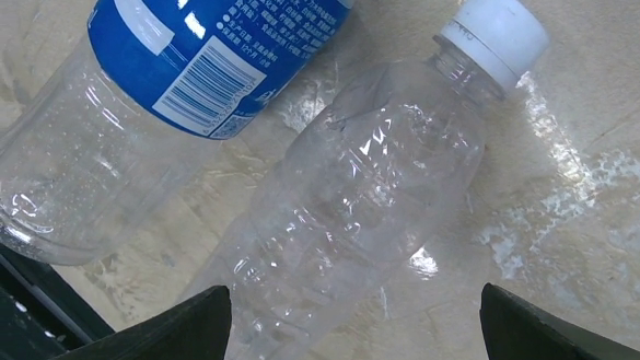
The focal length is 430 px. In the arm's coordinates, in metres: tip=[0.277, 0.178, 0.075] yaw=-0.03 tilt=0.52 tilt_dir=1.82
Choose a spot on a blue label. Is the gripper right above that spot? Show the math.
Blue label: at (202, 47)
Where the gripper would land: (365, 265)
Offset right in the picture ≈ -0.047 m
Offset up in the picture ≈ 0.079 m
Picture right, in the arm's axes = (cos(yaw), sin(yaw)) = (cos(-0.03), sin(-0.03)) = (1.000, -0.030)
Picture up, in the arm's axes = (-sin(yaw), cos(yaw)) = (0.030, 1.000)
Move = offset right × picture right + offset up × picture up = -0.047 × (1.000, -0.030) + 0.079 × (0.030, 1.000) = (-0.045, 0.080) m
Target = tip + move = (0.277, 0.178) + (-0.045, 0.080) = (0.232, 0.258) m
Length of the move = √((-0.045)² + 0.080²) = 0.092 m
Lined up (within 0.02 m)? 0.092 ≥ 0.02, so no
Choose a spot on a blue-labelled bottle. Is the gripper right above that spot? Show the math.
Blue-labelled bottle: at (183, 55)
Where the gripper would land: (365, 265)
Offset right in the picture ≈ -0.053 m
Offset up in the picture ≈ 0.076 m
Picture right, in the arm's axes = (cos(yaw), sin(yaw)) = (cos(-0.03), sin(-0.03)) = (1.000, -0.030)
Picture up, in the arm's axes = (-sin(yaw), cos(yaw)) = (0.030, 1.000)
Move = offset right × picture right + offset up × picture up = -0.053 × (1.000, -0.030) + 0.076 × (0.030, 1.000) = (-0.051, 0.078) m
Target = tip + move = (0.277, 0.178) + (-0.051, 0.078) = (0.226, 0.256) m
Length of the move = √((-0.051)² + 0.078²) = 0.093 m
Lined up (within 0.02 m)? 0.093 ≥ 0.02, so no
